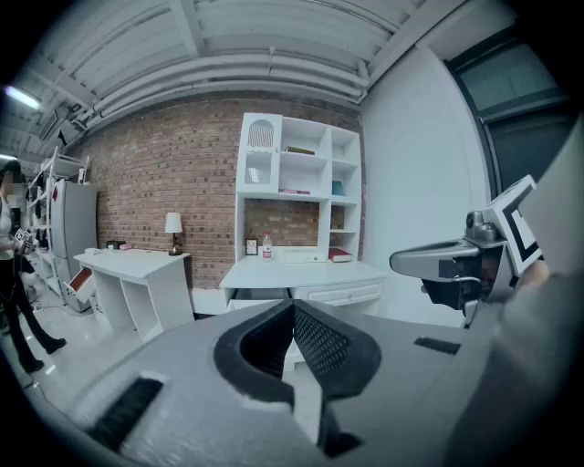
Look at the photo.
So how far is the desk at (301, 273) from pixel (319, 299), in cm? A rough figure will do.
20 cm.

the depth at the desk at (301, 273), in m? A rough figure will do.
0.84 m.

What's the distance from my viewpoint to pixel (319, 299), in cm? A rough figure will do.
71 cm.

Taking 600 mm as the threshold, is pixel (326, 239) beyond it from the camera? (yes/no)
Yes.

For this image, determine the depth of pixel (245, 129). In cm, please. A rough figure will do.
86 cm.

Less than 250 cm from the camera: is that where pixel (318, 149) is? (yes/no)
Yes.

